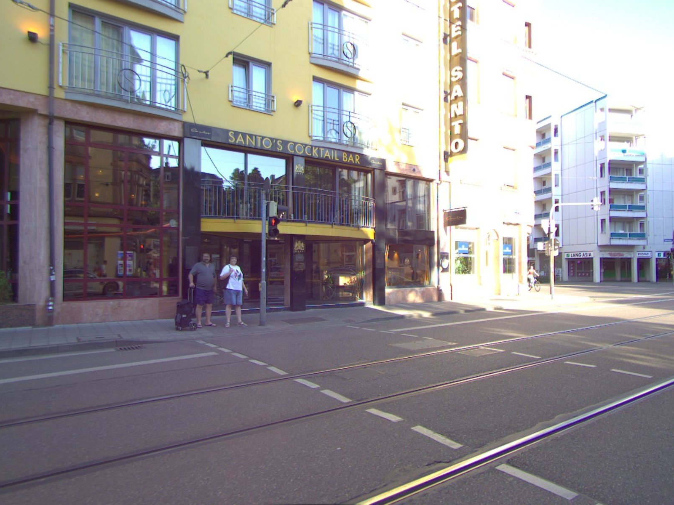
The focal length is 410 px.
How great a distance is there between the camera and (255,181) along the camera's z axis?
43.3ft

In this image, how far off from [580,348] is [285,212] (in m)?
8.47

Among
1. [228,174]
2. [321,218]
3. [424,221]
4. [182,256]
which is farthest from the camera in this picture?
[424,221]

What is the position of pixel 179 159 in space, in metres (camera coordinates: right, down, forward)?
(-4.43, -2.51, 11.46)

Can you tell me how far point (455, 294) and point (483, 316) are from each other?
233 inches

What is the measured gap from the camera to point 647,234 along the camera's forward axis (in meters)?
46.1

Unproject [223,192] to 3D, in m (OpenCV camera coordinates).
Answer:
(-3.41, -1.73, 12.25)

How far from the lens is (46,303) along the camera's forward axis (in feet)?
30.9

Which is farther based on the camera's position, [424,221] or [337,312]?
[424,221]

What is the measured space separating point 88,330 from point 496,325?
963 cm

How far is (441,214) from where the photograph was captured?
699 inches

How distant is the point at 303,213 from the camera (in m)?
13.5

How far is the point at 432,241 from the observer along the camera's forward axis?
57.5 ft

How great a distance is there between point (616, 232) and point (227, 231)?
44158 millimetres

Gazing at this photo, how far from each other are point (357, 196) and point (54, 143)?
9.65 metres

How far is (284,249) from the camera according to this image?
1362 cm

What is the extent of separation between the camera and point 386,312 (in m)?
12.8

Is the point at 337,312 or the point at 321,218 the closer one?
the point at 337,312

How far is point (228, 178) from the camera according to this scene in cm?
1270

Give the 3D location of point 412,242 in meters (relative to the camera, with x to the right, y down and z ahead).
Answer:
(3.29, -0.43, 18.26)

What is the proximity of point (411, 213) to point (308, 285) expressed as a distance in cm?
522

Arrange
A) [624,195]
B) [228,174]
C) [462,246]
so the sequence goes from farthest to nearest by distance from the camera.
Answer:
[624,195] → [462,246] → [228,174]
